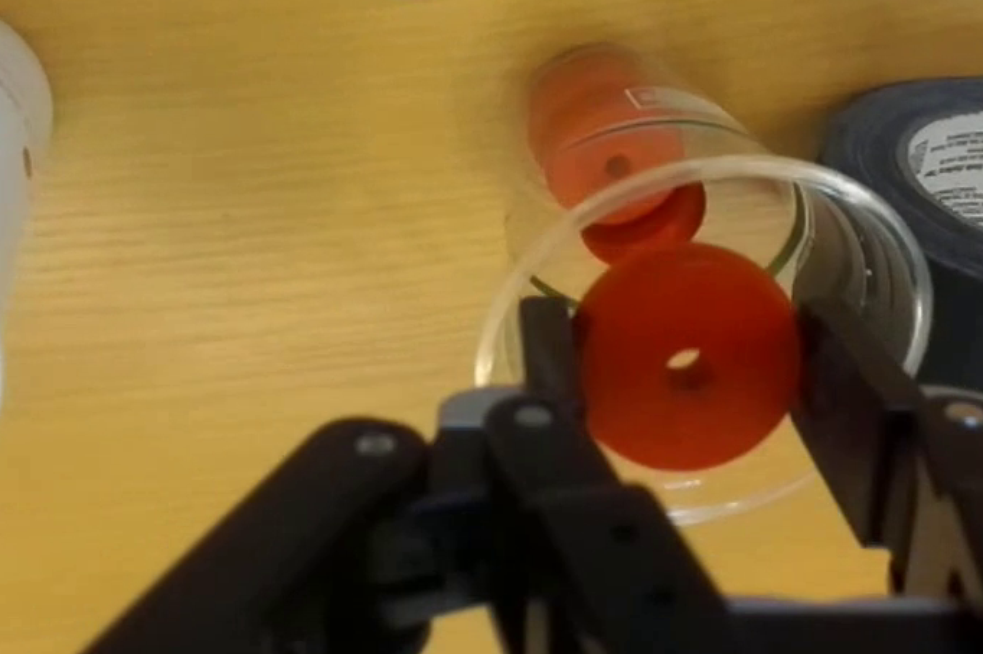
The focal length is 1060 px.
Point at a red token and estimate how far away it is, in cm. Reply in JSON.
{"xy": [686, 324], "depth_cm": 16.1}
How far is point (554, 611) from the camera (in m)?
0.098
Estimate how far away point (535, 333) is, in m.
0.152
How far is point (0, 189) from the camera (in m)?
0.222
